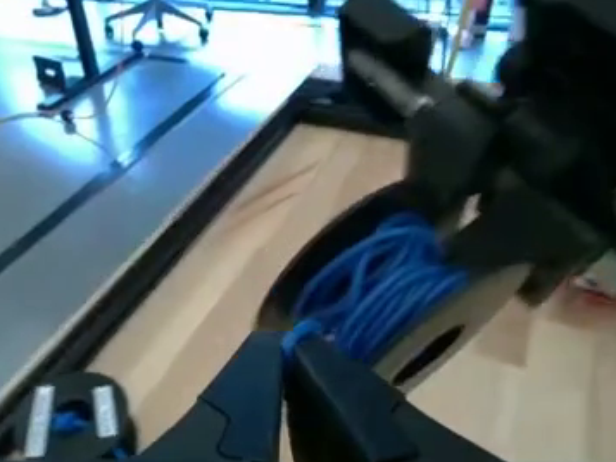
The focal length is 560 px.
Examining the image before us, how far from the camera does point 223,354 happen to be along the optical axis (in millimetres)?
395

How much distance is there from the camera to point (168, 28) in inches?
137.46

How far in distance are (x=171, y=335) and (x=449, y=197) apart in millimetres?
273

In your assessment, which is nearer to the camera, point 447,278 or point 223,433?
point 223,433

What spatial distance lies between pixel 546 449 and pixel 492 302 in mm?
215

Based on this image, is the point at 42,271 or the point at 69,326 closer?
the point at 69,326

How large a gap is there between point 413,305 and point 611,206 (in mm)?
87

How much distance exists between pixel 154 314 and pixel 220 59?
294.6 centimetres

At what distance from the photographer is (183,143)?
240.1cm

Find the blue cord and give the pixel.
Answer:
(299,337)

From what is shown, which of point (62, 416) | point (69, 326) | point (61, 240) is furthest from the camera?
point (61, 240)

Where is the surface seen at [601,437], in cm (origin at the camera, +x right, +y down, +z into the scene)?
(17.2, 12.3, 35.7)

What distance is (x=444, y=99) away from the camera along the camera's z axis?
0.686 feet

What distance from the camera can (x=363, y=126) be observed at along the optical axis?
655 millimetres

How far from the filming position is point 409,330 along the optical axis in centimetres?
14.2

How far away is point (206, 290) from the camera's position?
17.63 inches

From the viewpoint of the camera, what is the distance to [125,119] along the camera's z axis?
2.575 m

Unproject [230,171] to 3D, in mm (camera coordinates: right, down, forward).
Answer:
(-80, -60, 568)
